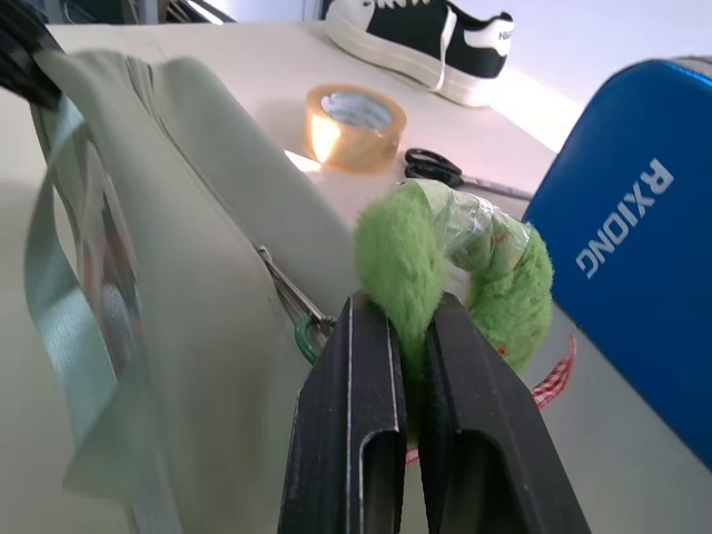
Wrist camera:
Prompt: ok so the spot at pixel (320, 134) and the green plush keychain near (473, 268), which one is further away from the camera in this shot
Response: the spot at pixel (320, 134)

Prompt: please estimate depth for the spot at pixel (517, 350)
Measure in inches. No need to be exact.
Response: ~4 inches

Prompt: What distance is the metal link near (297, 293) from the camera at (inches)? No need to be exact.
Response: ~5 inches

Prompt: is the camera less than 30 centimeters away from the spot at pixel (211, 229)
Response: yes

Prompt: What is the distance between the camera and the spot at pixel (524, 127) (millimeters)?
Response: ~602 millimeters

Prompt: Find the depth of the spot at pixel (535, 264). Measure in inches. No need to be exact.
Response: ~4 inches

